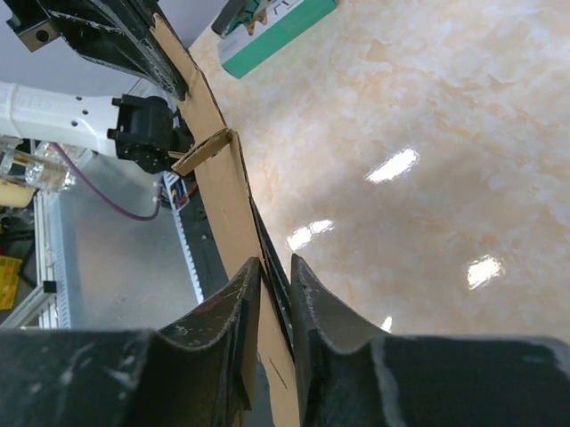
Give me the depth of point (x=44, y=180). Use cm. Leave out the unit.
79.8
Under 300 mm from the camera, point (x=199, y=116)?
Yes
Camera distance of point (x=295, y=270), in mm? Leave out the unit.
124
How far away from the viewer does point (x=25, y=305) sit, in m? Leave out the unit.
0.770
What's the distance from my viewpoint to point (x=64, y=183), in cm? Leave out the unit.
82.0
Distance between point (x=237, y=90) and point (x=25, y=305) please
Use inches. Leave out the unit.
26.7
